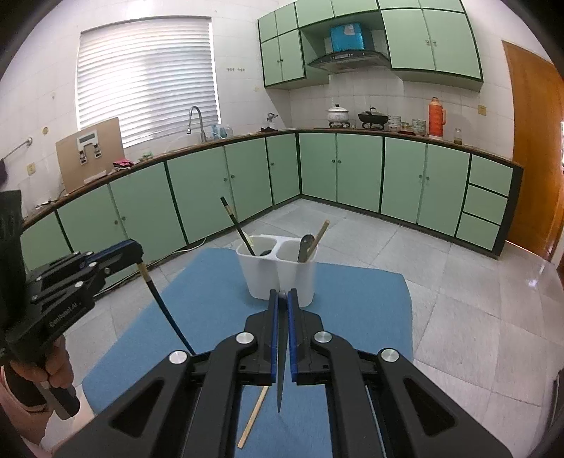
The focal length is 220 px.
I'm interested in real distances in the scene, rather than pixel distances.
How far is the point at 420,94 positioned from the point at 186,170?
2.218 m

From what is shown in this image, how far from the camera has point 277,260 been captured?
38.3 centimetres

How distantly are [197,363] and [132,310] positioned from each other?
1.433 m

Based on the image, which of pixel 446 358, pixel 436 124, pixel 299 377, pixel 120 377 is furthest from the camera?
pixel 436 124

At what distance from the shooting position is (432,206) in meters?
1.415

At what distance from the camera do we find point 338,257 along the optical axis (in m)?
1.419

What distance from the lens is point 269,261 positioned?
394 mm

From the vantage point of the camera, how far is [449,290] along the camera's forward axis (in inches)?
38.91

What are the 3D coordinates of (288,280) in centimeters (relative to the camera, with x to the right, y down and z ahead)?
(1.3, 7.7, 40.3)

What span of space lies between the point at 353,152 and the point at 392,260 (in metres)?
1.014

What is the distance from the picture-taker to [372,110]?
1586 mm

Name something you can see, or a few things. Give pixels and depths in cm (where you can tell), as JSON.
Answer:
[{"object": "mat", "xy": [353, 317], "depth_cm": 39.7}, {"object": "slim dark utensil", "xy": [281, 381]}, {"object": "white two-compartment holder", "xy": [264, 278], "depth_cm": 42.8}, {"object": "loose wooden chopstick", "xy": [254, 416], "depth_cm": 24.0}, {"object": "black chopstick", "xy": [238, 226]}]

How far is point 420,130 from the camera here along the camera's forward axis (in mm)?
1294

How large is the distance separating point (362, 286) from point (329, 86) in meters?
2.518

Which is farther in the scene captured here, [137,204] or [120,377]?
[137,204]

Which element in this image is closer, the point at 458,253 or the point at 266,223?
the point at 458,253

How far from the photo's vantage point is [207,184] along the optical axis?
62.04 inches

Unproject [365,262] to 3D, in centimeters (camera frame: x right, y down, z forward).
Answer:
(53.9, 14.9, 133.5)
